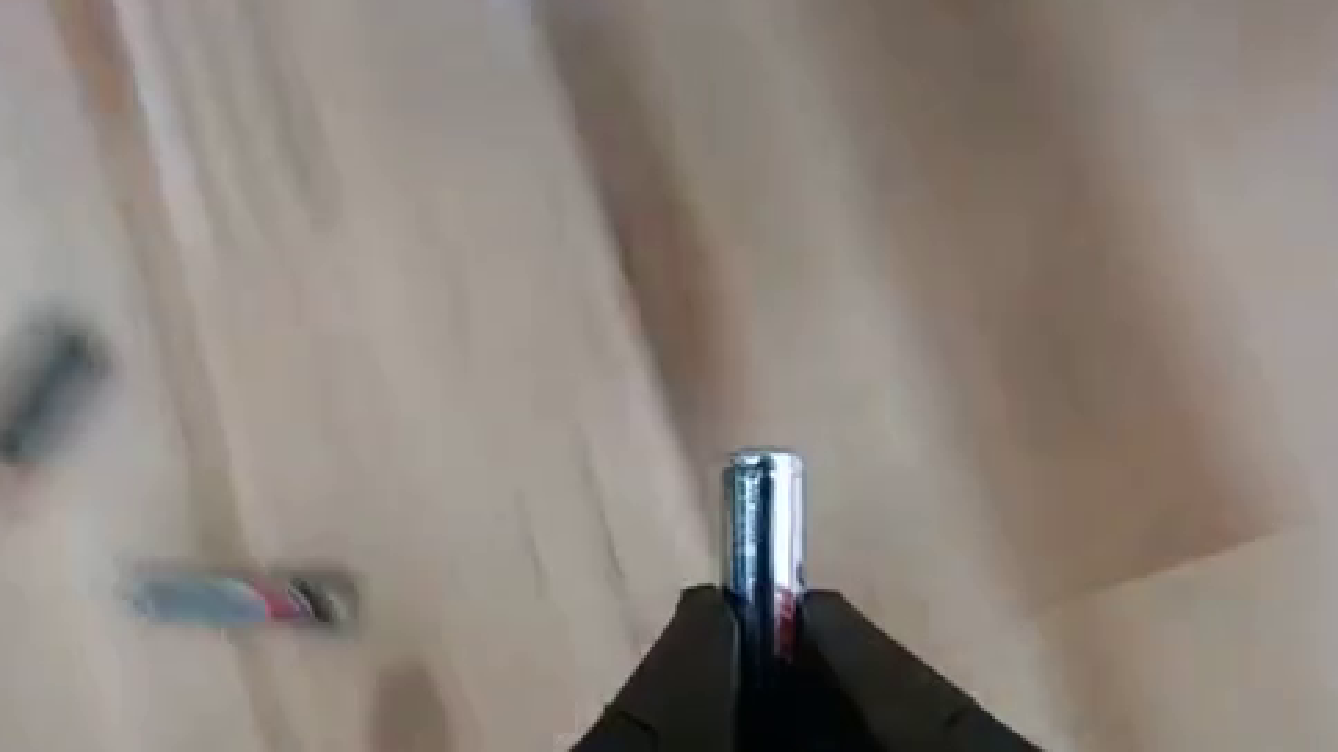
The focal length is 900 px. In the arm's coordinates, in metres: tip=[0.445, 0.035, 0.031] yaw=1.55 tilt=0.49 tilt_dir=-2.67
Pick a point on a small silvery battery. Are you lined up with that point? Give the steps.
Small silvery battery: at (761, 515)
Going straight down, the gripper lands at: (804, 609)
Error right in the picture ~ 0.002 m
Error up in the picture ~ 0.013 m
Picture right, in the arm's axes = (cos(yaw), sin(yaw)) = (cos(1.55), sin(1.55)) = (0.021, 1.000)
Picture up, in the arm's axes = (-sin(yaw), cos(yaw)) = (-1.000, 0.021)
Move = error right * picture right + error up * picture up = 0.002 * (0.021, 1.000) + 0.013 * (-1.000, 0.021) = (-0.013, 0.002) m
Goal = tip + move = (0.445, 0.035) + (-0.013, 0.002) = (0.432, 0.037) m
Distance to move = sqrt((-0.013)**2 + 0.002**2) = 0.013 m
Lined up (within 0.02 m)? 0.013 < 0.02, so yes
